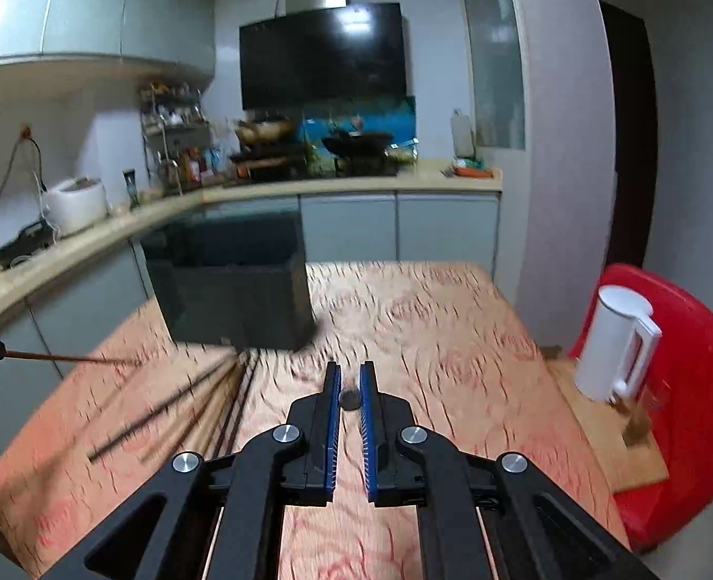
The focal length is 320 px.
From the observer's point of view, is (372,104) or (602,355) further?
(372,104)

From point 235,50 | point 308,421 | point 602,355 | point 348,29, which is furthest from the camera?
point 235,50

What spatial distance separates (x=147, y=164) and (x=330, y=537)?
1696 millimetres

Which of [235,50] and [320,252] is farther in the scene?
[235,50]

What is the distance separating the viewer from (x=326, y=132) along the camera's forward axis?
155.6 centimetres

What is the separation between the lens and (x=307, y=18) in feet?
3.83

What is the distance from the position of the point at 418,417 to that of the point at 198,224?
1.121ft

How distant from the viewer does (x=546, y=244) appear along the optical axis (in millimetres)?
843

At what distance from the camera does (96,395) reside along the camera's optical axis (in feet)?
0.98

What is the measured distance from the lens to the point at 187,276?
358 mm

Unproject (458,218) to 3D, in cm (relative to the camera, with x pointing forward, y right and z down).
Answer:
(112.3, 37.5, -26.4)

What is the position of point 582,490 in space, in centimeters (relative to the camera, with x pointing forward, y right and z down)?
(17.7, 18.9, 16.5)

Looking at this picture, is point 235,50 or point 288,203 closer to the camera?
point 288,203

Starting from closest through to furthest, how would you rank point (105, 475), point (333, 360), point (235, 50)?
point (105, 475) → point (333, 360) → point (235, 50)

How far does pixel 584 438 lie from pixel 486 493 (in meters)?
0.27

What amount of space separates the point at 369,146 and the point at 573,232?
0.86m

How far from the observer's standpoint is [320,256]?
127.0 centimetres

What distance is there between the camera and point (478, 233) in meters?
1.14

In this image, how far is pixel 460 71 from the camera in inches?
51.44

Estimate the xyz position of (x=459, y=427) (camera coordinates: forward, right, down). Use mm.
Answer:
(268, 96, 127)

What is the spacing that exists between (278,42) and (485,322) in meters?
1.64

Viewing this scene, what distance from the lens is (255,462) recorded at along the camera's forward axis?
5.8 centimetres

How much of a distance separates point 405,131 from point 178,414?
5.268 ft
